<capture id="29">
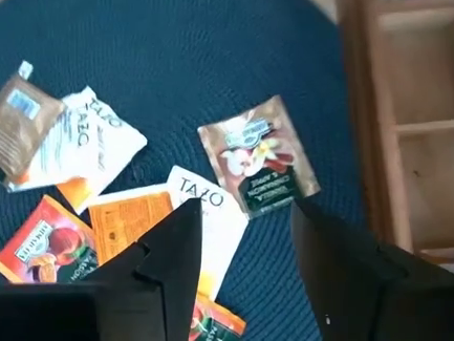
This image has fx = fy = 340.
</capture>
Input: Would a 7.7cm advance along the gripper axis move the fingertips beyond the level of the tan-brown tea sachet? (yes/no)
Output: no
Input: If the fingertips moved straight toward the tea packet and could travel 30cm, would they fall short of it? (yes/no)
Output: no
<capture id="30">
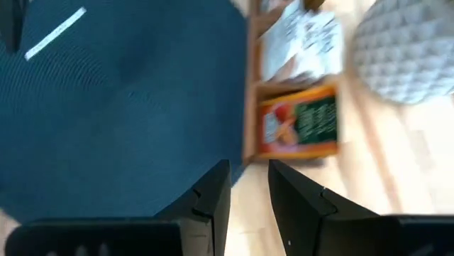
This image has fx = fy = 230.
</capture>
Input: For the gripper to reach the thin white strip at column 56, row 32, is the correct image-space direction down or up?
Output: up
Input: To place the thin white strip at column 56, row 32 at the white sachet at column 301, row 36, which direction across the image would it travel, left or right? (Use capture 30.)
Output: right
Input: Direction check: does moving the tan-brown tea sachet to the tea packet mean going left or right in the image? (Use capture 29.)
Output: right
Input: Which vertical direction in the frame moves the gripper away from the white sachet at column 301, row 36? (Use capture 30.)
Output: down
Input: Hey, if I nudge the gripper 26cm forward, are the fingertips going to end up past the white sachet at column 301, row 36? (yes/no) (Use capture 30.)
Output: yes
